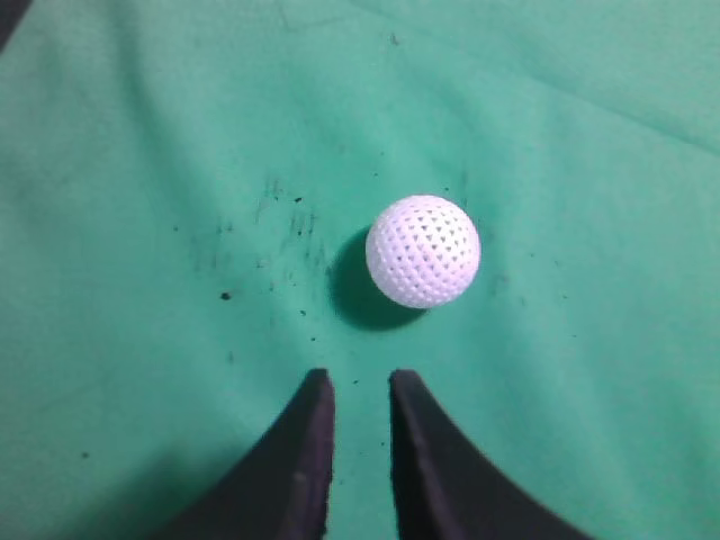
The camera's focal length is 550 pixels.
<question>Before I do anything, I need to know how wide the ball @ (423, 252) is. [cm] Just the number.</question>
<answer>4.0</answer>
